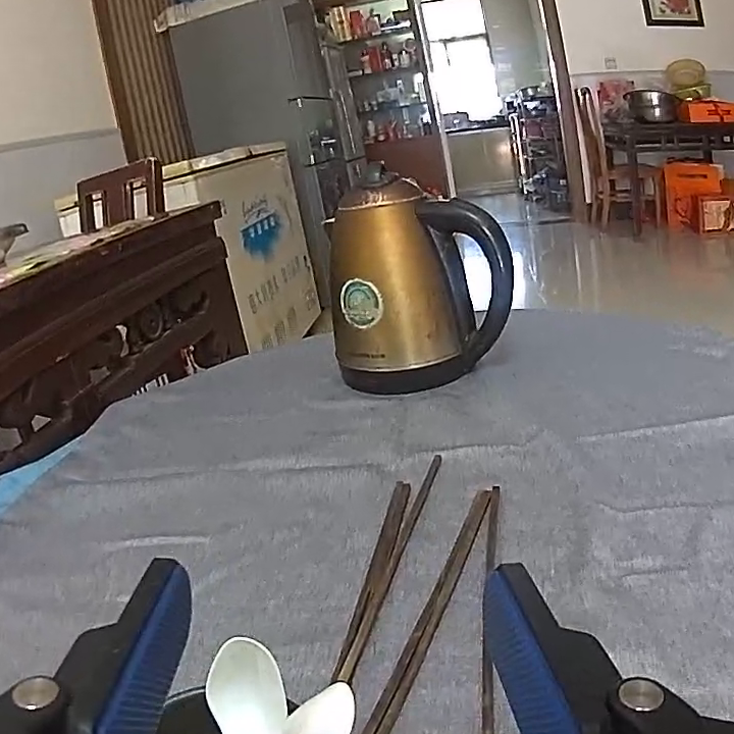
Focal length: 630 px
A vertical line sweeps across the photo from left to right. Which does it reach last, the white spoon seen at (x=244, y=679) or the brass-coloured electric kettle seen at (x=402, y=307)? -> the brass-coloured electric kettle
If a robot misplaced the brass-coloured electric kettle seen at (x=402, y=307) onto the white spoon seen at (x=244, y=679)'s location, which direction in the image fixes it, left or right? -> right
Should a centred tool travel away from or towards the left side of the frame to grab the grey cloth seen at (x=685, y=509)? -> away from
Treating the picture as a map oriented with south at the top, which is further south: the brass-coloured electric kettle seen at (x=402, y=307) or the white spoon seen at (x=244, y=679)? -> the brass-coloured electric kettle
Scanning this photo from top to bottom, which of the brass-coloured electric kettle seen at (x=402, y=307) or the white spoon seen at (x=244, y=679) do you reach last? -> the white spoon
